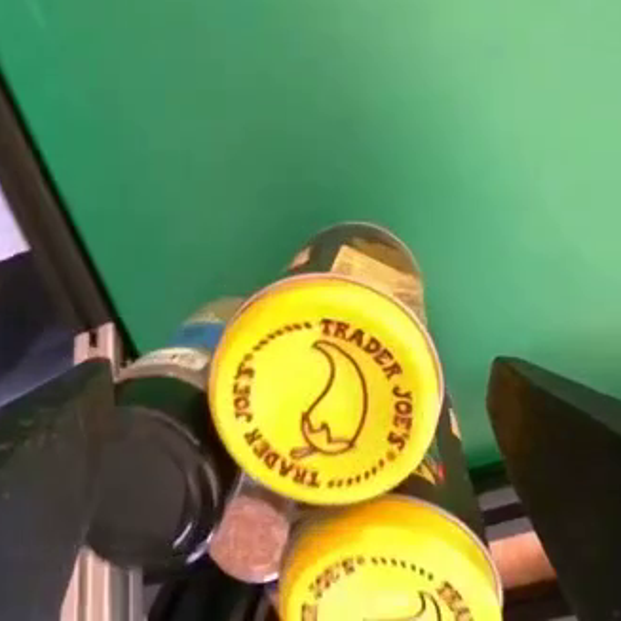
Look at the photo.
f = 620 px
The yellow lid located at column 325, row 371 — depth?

It's 129 mm away.

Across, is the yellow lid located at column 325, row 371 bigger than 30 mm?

Yes.

